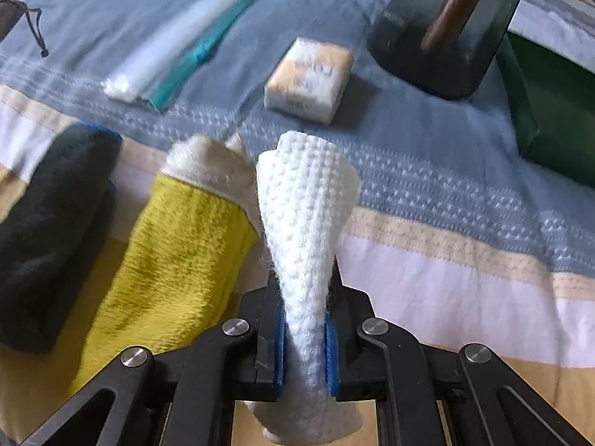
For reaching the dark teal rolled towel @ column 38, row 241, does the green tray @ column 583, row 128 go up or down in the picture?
down
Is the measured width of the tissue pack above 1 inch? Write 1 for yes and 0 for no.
1
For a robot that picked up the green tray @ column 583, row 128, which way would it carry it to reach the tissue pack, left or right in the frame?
left
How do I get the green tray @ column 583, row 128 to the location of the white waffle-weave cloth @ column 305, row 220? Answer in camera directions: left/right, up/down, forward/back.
left by 13.2 inches, down by 2.9 inches, back by 7.7 inches
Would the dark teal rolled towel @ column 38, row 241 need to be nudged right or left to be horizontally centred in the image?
right
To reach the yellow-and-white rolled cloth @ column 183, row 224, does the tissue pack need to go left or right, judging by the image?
left
